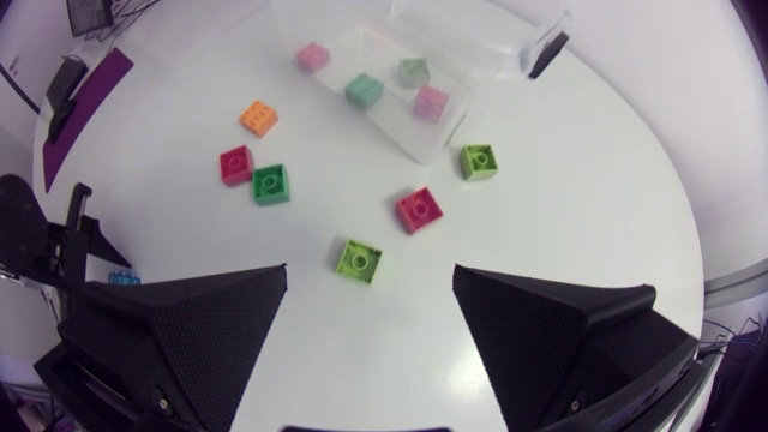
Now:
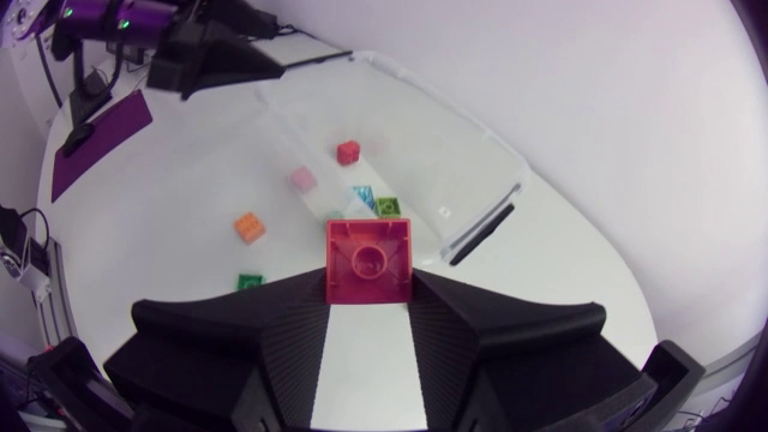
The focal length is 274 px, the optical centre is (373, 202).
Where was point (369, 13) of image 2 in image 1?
out of view
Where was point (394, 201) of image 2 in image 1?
[421, 61]
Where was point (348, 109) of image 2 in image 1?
out of view
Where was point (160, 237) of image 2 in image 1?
[157, 165]
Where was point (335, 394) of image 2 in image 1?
[397, 295]
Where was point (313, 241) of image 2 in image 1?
[337, 115]
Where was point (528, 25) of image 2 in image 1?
out of view
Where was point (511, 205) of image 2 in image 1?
[564, 34]
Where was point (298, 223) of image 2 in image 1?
[314, 101]
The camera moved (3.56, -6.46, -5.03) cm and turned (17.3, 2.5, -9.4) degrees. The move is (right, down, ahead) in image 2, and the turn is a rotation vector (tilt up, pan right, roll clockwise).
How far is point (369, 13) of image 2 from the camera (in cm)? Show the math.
Same point in image 1: out of view, so can't triangulate
Depth by eye: about 60.1 cm
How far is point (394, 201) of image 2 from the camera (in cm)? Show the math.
Same point in image 1: (421, 61)
Lens distortion: too large to triangulate
Depth by eye: about 39.4 cm
